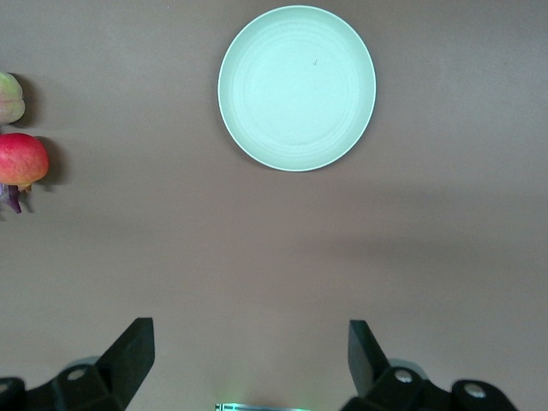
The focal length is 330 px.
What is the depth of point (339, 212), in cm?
54.5
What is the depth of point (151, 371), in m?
0.649
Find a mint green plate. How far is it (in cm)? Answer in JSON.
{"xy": [295, 90], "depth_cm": 49.1}
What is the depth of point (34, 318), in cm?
62.0
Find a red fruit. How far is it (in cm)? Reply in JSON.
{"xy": [23, 156], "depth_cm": 47.5}
